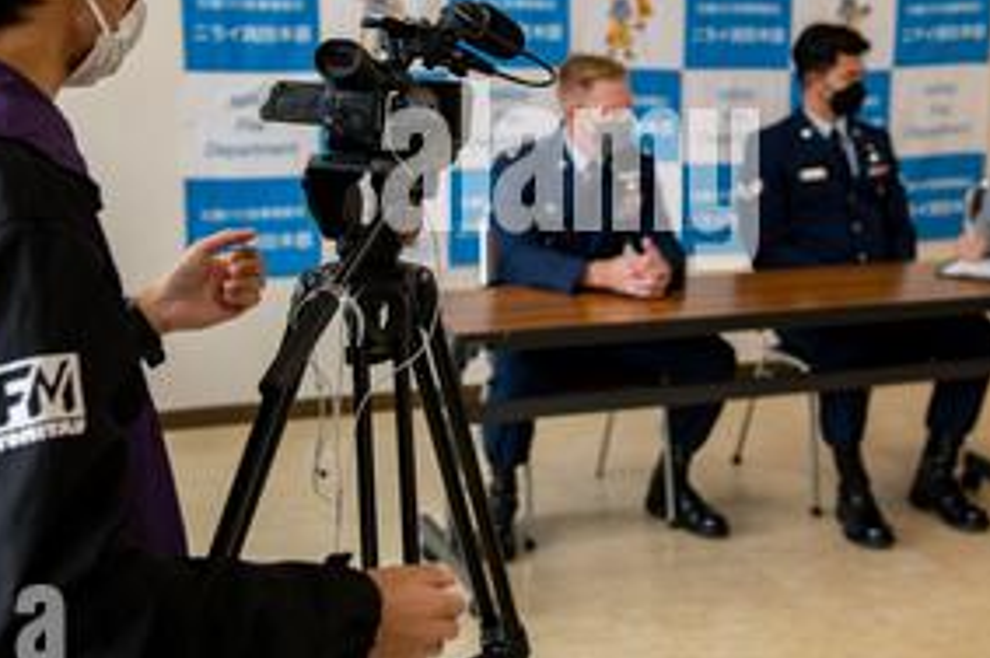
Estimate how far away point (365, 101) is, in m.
1.360
